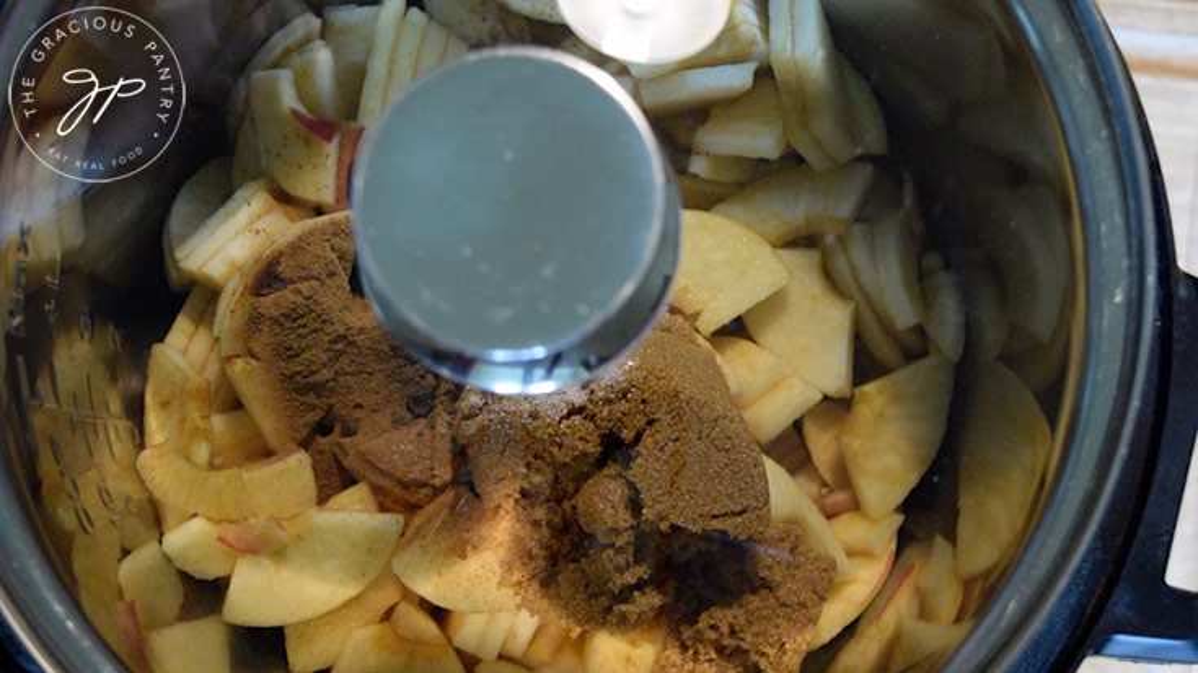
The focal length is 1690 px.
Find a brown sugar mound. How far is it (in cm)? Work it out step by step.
Position in the image: (616, 479)
Endpoints: (512, 548), (731, 404)
Apparent size = sqrt((731 - 512)^2 + (548 - 404)^2) = 262 px
Actual size ≈ 6.5 cm
Distance = focal length * actual size / apparent size = 1690 * 6.5 / 262 = 41.9 cm
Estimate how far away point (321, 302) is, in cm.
42.6
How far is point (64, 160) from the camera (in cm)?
45.6
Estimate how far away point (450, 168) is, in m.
0.362
